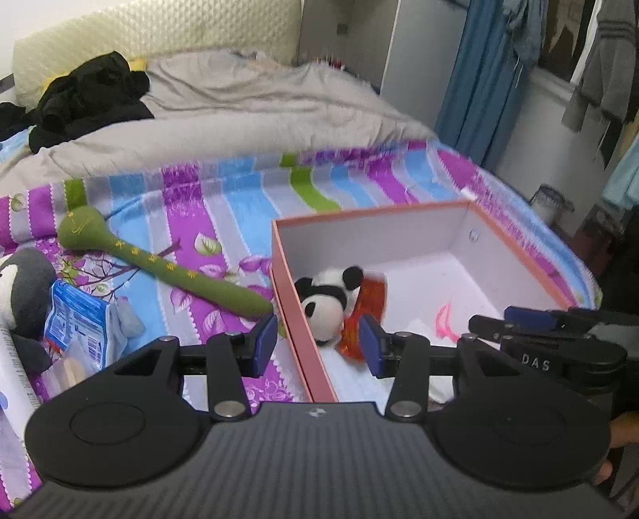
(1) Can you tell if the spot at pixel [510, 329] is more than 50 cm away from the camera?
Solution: no
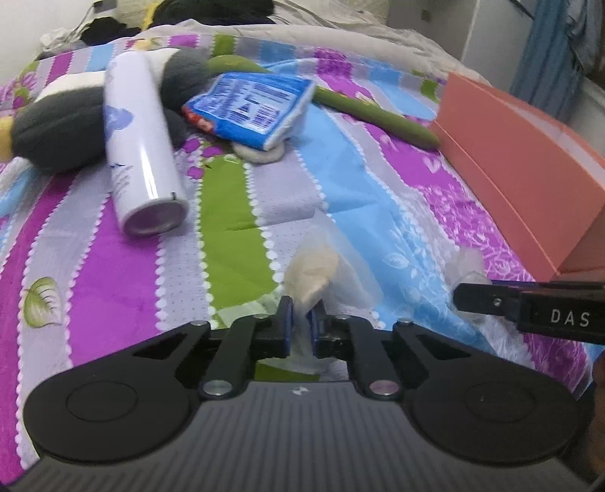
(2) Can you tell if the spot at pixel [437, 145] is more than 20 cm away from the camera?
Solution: yes
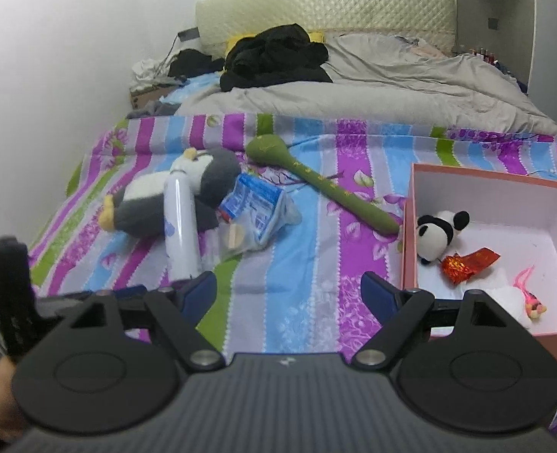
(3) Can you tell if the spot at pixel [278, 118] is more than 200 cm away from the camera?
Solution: no
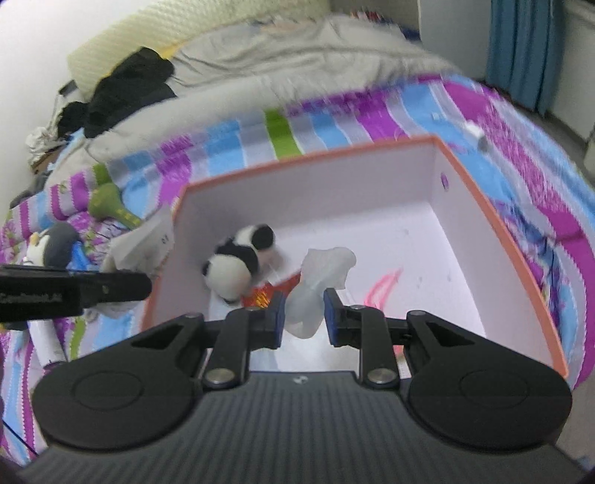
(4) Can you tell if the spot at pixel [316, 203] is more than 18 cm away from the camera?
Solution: yes
